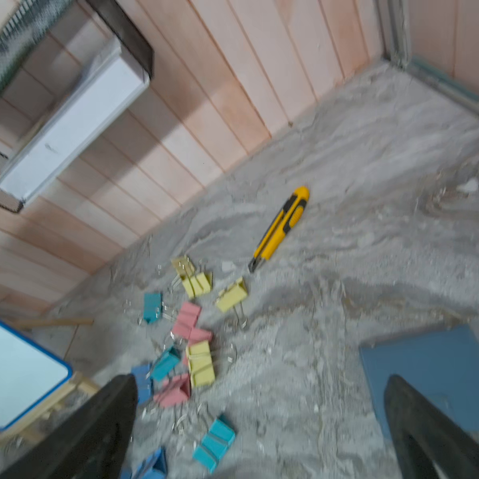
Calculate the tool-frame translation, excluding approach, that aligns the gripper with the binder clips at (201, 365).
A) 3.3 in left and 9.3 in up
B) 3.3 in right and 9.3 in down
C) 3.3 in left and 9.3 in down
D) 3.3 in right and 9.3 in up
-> C) 3.3 in left and 9.3 in down
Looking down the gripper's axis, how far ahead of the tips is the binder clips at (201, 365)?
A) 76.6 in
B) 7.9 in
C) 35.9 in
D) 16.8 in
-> B) 7.9 in
